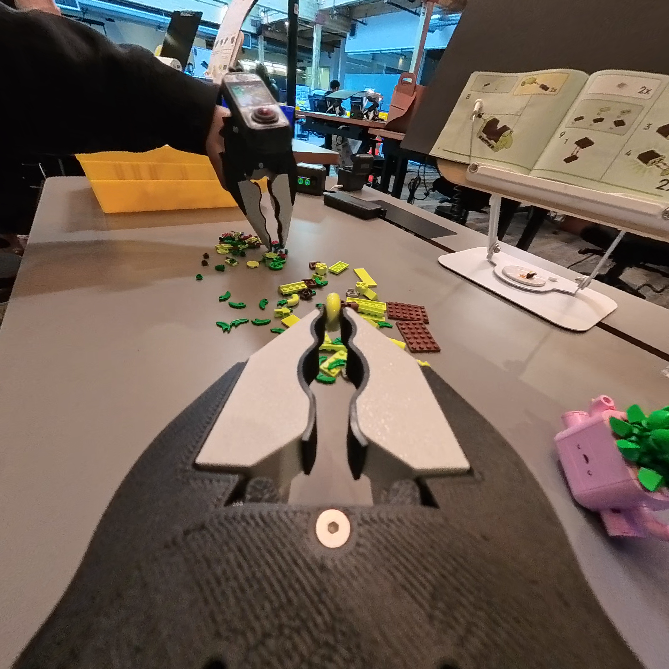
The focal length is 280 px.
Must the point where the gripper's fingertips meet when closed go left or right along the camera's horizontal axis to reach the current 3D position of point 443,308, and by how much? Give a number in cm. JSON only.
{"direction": "right", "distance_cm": 13.7}

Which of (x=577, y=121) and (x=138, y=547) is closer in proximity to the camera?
(x=138, y=547)

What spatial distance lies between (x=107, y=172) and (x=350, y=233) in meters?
0.39

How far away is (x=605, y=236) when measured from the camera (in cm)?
157.4

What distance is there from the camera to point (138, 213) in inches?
19.11

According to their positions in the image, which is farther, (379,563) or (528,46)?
(528,46)

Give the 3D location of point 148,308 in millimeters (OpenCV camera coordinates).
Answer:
(-191, -27, 288)

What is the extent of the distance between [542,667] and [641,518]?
0.19 metres

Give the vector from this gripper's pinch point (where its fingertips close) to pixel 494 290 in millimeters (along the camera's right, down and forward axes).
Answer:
(228, -48, 246)

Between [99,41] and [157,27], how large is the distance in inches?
296.94

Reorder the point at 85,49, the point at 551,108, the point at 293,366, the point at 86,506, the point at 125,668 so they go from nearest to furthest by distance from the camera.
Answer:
the point at 125,668 < the point at 293,366 < the point at 86,506 < the point at 85,49 < the point at 551,108

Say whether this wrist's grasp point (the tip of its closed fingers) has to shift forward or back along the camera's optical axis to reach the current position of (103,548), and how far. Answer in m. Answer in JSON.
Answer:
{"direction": "back", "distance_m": 0.102}

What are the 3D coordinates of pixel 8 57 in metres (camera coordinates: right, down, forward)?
(-0.294, -0.249, 0.252)

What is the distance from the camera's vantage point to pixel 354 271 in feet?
1.31

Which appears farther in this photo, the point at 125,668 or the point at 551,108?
the point at 551,108

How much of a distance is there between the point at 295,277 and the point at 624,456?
335 millimetres

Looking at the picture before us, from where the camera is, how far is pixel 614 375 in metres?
0.29

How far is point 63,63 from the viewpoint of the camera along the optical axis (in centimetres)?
27.0

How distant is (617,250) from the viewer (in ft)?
5.16

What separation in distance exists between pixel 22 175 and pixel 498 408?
3.351 feet

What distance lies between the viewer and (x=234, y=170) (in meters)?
0.34

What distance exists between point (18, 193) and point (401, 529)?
40.68 inches

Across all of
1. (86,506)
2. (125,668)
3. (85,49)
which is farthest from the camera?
(85,49)

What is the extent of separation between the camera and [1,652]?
111 mm

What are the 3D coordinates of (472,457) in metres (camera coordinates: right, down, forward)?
(0.032, 0.029, 0.066)

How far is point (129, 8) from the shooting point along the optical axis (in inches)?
184.09

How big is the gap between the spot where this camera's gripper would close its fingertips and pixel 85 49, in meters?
0.39
